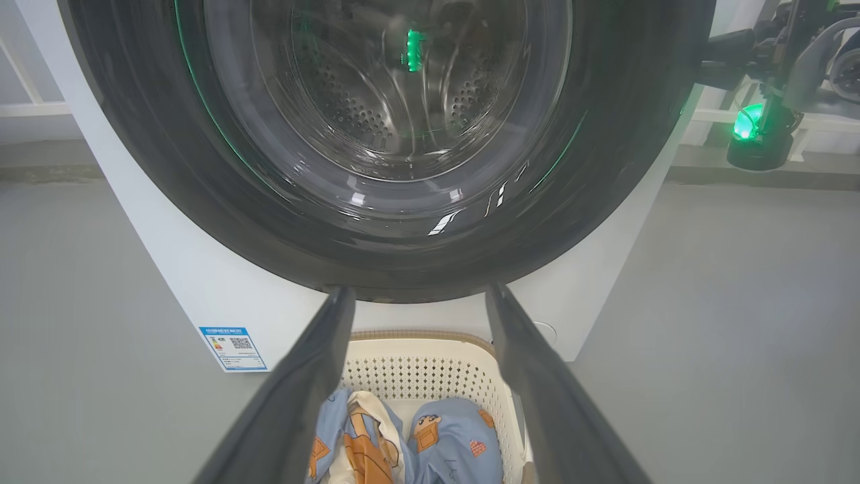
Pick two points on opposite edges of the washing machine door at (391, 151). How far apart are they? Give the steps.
Real span ~ 45.8 cm
Endpoints: (130, 151), (658, 151)
Span in the image = 658 - 130 = 528 px
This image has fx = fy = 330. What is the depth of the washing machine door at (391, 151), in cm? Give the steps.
Depth = focal length * real span / span in the image = 330 * 45.8 / 528 = 28.6 cm
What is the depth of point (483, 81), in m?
0.324
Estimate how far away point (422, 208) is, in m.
0.376
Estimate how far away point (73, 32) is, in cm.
22.6
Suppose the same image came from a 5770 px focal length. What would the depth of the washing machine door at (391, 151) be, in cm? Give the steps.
Depth = focal length * real span / span in the image = 5770 * 45.8 / 528 = 500.5 cm
